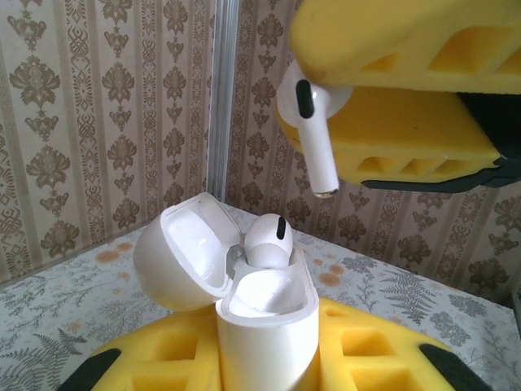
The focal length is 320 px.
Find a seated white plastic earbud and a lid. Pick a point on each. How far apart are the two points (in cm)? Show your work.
Seated white plastic earbud: pixel (269, 240), depth ~ 8.0 cm
Lid: pixel (194, 230), depth ~ 7.2 cm
Difference in the image plane ~ 1.7 cm
Depth difference = 8.0 - 7.2 = 0.8 cm
Straight-line distance = sqrt(difference in the image plane**2 + depth difference**2) = sqrt(1.7**2 + 0.8**2) = 1.9 cm
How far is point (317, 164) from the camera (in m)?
0.068
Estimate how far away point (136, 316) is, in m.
0.456
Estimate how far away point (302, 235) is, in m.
0.735
